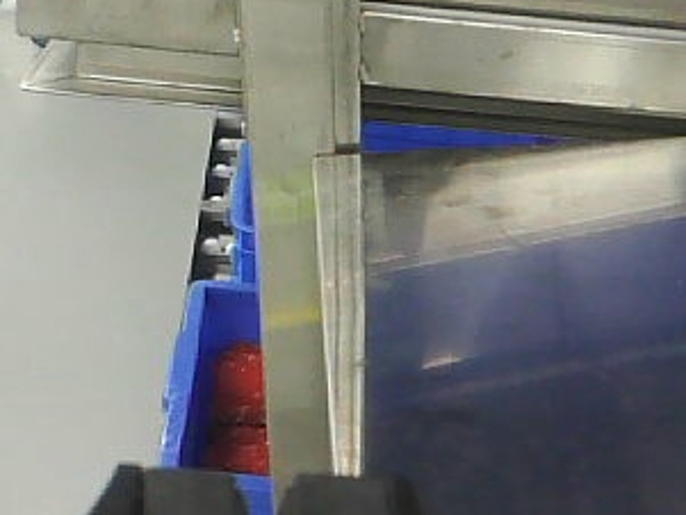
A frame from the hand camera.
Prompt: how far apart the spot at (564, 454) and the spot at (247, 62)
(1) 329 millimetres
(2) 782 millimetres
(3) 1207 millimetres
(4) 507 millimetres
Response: (1) 329 millimetres

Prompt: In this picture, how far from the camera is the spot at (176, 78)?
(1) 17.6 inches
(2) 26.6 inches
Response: (2) 26.6 inches

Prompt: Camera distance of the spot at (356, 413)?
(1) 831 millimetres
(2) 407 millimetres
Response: (2) 407 millimetres

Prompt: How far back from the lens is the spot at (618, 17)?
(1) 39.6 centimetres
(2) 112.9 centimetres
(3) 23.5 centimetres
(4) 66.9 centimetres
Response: (4) 66.9 centimetres

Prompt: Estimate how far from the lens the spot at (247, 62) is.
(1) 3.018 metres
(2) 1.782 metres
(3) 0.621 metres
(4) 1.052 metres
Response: (3) 0.621 metres

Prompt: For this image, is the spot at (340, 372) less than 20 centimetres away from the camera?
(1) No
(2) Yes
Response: (1) No

